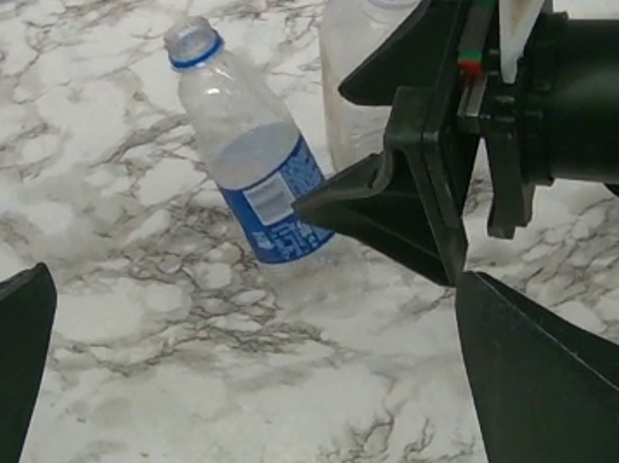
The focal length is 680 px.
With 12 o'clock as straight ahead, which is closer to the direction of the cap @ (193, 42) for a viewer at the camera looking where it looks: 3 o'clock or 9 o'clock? 9 o'clock.
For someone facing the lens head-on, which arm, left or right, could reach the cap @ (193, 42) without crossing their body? Right.
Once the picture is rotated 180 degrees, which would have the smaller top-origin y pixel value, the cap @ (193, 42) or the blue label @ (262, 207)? The blue label.
